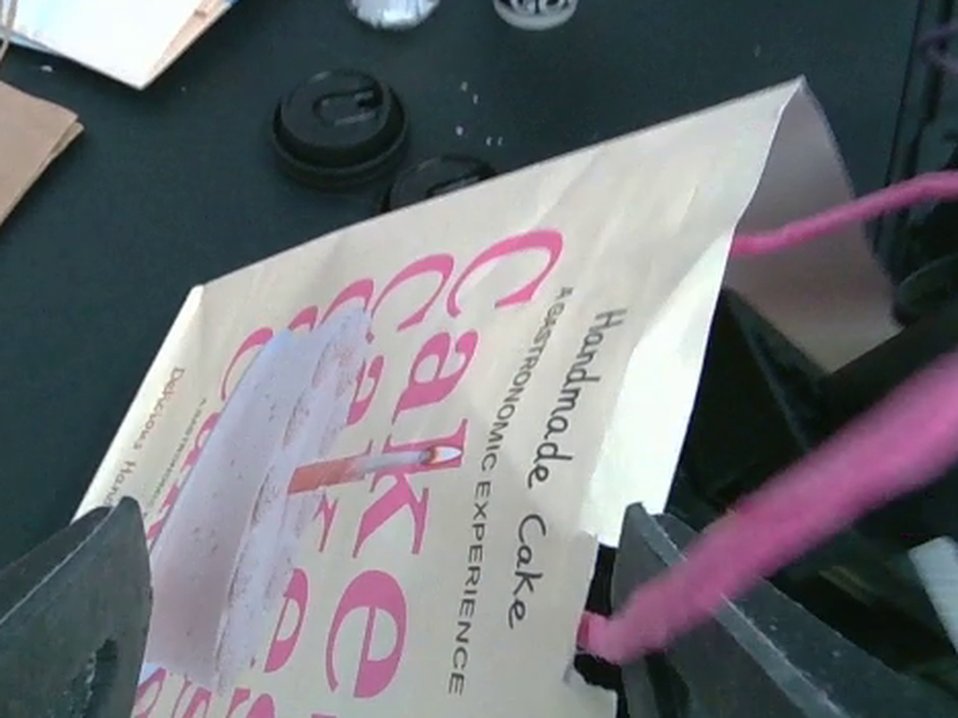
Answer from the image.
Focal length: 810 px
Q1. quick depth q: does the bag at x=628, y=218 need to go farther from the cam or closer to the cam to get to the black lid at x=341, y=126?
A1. farther

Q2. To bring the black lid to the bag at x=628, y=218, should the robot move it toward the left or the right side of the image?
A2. right

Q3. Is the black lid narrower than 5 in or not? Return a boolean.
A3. true

